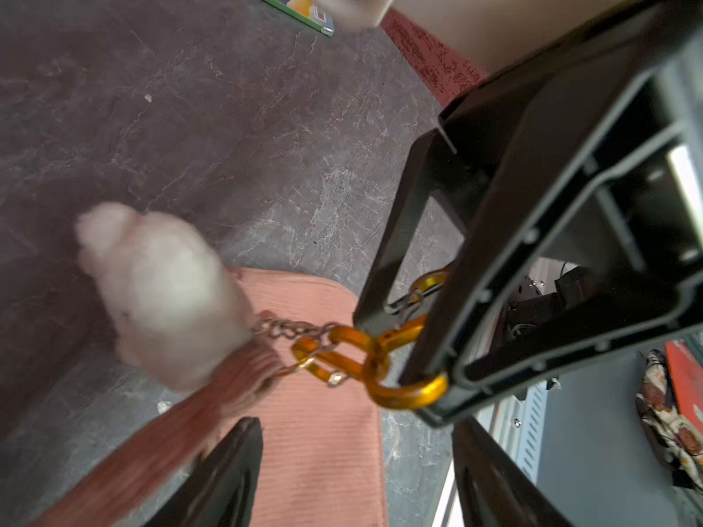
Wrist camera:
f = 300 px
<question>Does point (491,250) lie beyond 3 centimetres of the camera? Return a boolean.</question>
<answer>True</answer>
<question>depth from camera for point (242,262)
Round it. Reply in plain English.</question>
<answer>Along the camera's viewing axis, point (242,262) is 26 centimetres out.</answer>
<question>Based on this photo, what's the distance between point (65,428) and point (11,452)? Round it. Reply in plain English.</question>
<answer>Straight-line distance, point (65,428) to point (11,452): 2 centimetres.</answer>
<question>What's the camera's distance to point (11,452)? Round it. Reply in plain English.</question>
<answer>In camera coordinates, point (11,452) has a depth of 16 centimetres.</answer>
